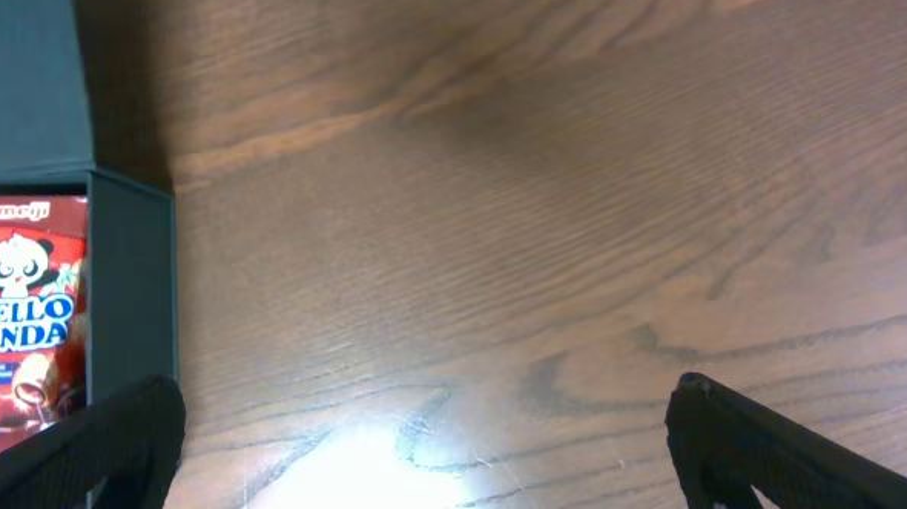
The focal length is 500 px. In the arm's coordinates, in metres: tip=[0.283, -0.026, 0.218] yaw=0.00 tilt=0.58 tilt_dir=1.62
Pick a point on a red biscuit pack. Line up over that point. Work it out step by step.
Red biscuit pack: pixel (20, 319)
Where the gripper would land: (437, 339)
Gap right in the image: about -0.216 m
Gap up in the image: about 0.012 m
Image right, in the arm's axes = (cos(yaw), sin(yaw)) = (cos(0.00), sin(0.00)) = (1.000, 0.000)
Image up, in the arm's axes = (-sin(yaw), cos(yaw)) = (0.000, 1.000)
Move = gap right * image right + gap up * image up = -0.216 * (1.000, 0.000) + 0.012 * (0.000, 1.000) = (-0.216, 0.012) m
New position = tip + move = (0.283, -0.026) + (-0.216, 0.012) = (0.067, -0.014) m
Distance to move = sqrt((-0.216)^2 + 0.012^2) = 0.216 m
Lined up before moving (within 0.02 m)? 0.216 >= 0.02, so no
